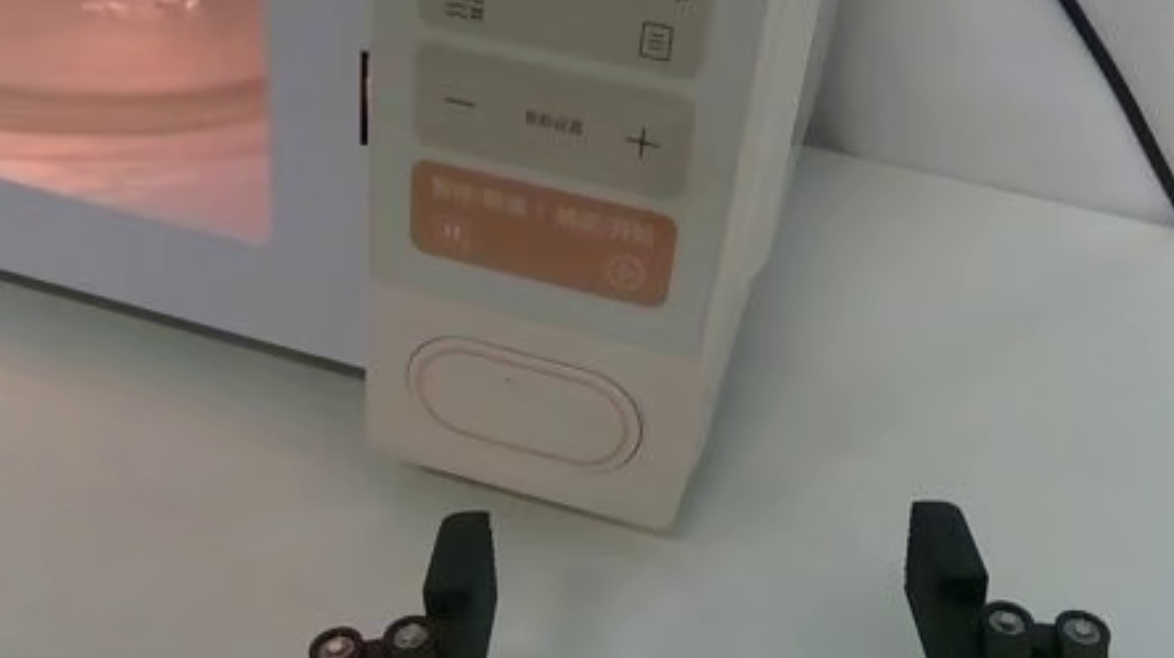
What's the physical length of the orange key, in centimeters? Answer in a sentence. End to end, the orange key spans about 5.9 cm.
How far into the scene is the control panel, counting from the camera, in centimeters? Answer in a sentence. Relative to the camera, the control panel sits at a depth of 20.1 cm.
